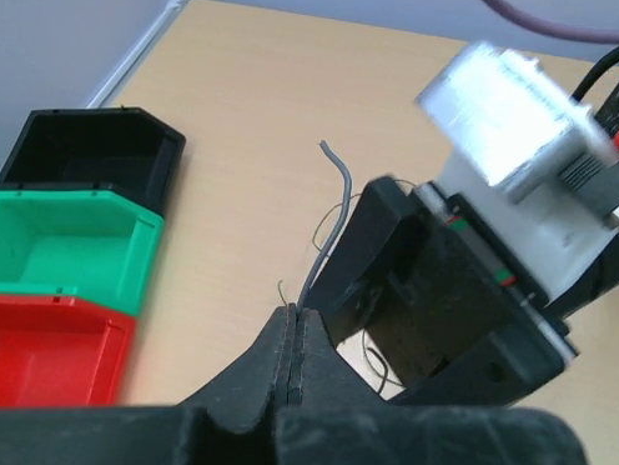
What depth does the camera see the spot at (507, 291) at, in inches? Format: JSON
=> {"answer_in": 6.2}
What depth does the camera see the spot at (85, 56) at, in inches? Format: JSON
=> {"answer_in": 27.3}
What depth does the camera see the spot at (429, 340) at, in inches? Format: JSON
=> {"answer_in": 7.6}
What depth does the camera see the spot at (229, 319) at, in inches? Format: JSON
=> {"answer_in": 20.2}
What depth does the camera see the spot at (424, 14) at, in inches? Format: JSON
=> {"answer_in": 28.0}
